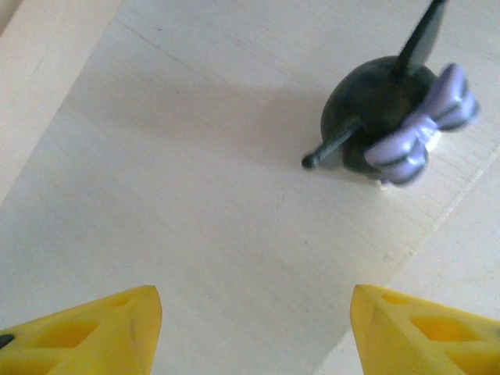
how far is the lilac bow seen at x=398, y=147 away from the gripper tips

5.9 cm

